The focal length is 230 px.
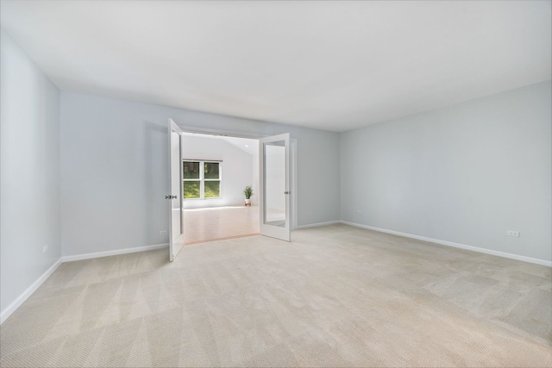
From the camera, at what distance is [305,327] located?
1877mm

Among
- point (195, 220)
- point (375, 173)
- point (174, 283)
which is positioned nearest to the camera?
point (174, 283)

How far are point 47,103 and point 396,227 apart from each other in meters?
6.39

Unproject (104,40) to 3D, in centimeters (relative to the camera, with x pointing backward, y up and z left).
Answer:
(-221, 138, 166)

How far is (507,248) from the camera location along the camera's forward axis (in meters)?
3.58

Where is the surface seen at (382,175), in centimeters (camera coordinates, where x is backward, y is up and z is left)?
(-538, 20, -250)

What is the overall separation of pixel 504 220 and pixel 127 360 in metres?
5.07

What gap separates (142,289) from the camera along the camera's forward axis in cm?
257

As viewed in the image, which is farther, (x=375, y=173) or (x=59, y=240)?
(x=375, y=173)

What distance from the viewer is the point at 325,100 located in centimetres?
388

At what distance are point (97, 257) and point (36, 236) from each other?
44.3 inches

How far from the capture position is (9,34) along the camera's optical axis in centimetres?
211

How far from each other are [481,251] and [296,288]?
344 centimetres

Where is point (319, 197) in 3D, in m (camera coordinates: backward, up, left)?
(-6.09, -0.37, -1.16)

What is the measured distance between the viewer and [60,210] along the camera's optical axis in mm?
3441

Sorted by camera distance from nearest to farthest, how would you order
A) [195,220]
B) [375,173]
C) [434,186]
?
1. [434,186]
2. [375,173]
3. [195,220]

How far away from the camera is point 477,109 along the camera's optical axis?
3.85 meters

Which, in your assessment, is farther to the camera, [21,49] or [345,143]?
[345,143]

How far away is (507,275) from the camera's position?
115 inches

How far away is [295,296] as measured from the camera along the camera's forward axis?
2402mm

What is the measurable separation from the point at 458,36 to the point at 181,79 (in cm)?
312

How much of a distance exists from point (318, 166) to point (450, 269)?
11.8 feet
